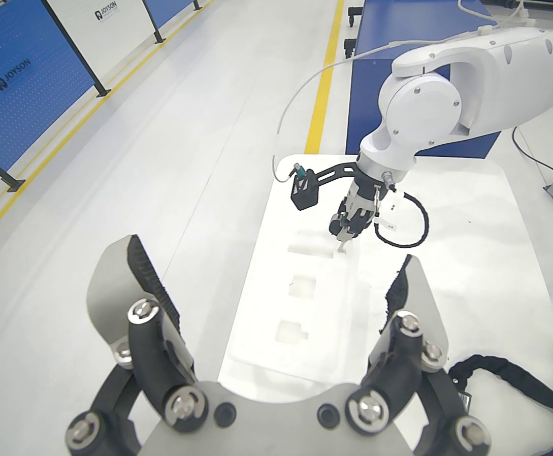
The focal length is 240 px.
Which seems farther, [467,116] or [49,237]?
[49,237]

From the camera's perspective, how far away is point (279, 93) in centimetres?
215.9

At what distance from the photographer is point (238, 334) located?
1.397 feet

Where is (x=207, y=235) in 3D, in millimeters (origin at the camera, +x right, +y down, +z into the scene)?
(-395, 46, 1392)

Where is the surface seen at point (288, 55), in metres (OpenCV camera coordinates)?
(0.121, -1.793, 2.573)

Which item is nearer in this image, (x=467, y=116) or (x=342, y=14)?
(x=467, y=116)

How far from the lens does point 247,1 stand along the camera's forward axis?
4.09 m

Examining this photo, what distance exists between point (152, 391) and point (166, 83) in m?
3.28

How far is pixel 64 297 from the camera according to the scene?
1.29 m

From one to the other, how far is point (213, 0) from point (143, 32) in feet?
6.92

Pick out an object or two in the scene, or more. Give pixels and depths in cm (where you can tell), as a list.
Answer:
- key (342, 249): 50.7 cm
- foam tray (272, 348): 40.9 cm
- chain (522, 383)

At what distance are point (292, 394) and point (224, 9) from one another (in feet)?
17.67

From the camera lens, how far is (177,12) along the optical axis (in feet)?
12.69

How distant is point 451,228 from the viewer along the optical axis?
53.2 centimetres

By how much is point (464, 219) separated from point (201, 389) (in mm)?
660

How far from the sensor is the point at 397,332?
0.08m

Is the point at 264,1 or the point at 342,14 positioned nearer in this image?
the point at 342,14

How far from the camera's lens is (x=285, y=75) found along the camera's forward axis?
2.32m
